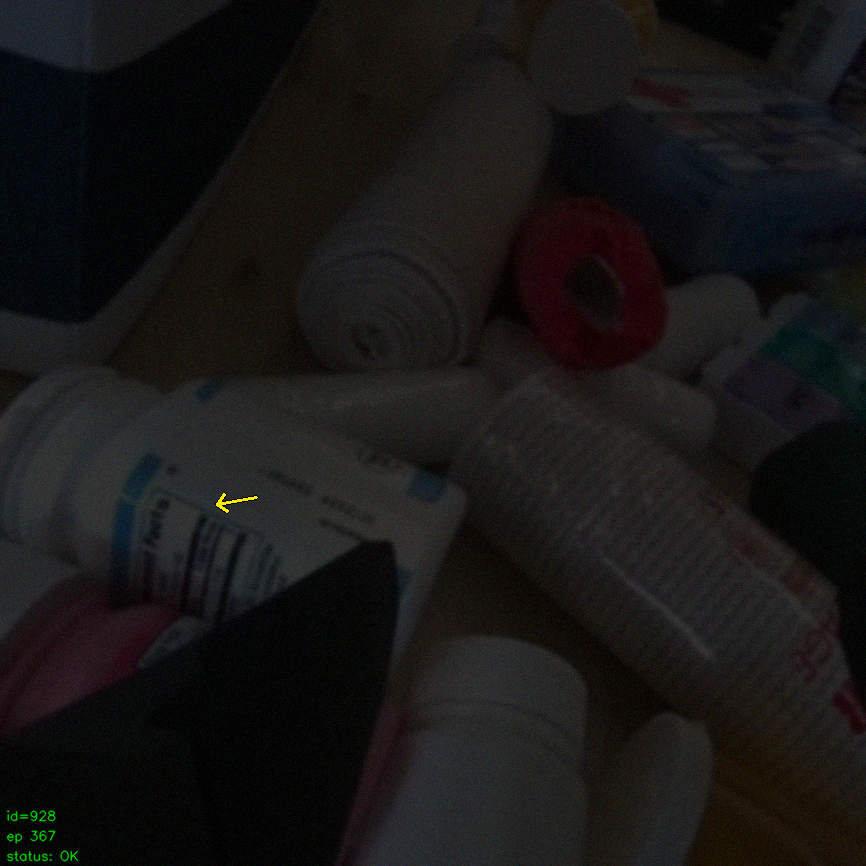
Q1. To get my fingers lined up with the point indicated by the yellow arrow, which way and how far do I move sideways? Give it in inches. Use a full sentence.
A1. Lining my fingers up with the point indicated by the yellow arrow takes a sideways move of 2.8 in to the left.

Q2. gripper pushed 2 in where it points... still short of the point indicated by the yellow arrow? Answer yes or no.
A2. no

